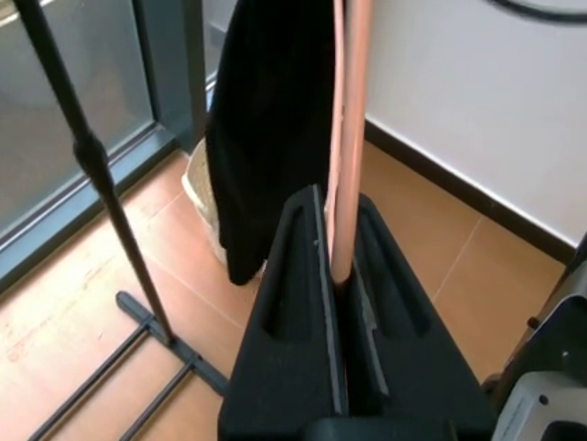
> Need to know if the point at (38, 287) is further from the camera than the point at (518, 217). Write 1 for yes and 0 for no.
0
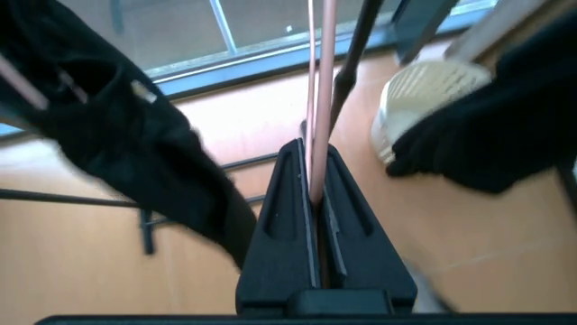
> Need to know if the point at (473, 36) is further from the camera than the point at (38, 244). Write 1 for yes and 0 for no.
0
